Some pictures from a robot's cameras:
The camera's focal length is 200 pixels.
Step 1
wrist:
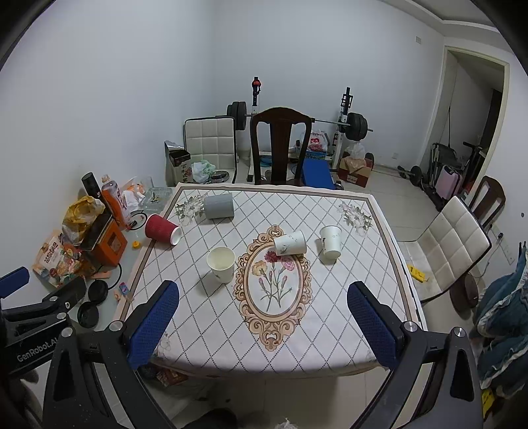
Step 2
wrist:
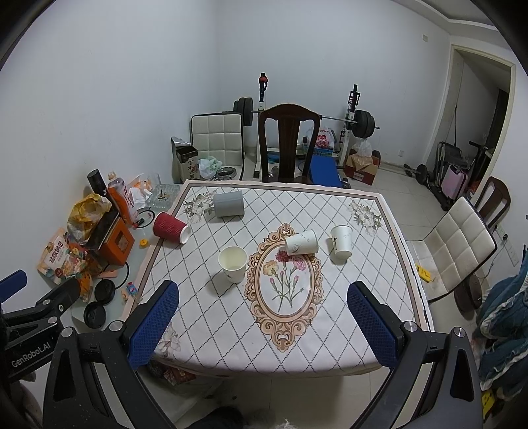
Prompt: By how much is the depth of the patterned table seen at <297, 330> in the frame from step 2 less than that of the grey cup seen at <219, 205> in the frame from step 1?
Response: 23.2 centimeters

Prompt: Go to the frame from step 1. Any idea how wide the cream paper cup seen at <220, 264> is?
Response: 7.0 centimeters

